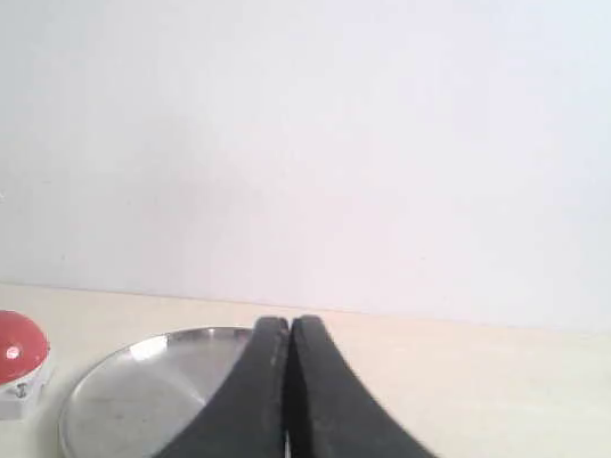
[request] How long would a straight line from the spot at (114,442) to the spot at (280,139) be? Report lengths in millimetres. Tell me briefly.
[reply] Around 340 mm.
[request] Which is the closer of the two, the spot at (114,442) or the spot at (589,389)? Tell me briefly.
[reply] The spot at (114,442) is nearer the lens.
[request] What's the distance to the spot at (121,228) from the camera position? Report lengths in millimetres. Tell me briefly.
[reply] 680 mm, roughly.
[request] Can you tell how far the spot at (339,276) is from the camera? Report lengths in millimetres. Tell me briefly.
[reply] It's roughly 680 mm from the lens.
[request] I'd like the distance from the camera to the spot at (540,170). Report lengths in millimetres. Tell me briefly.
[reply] Looks like 614 mm.
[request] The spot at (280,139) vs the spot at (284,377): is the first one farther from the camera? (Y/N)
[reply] Y
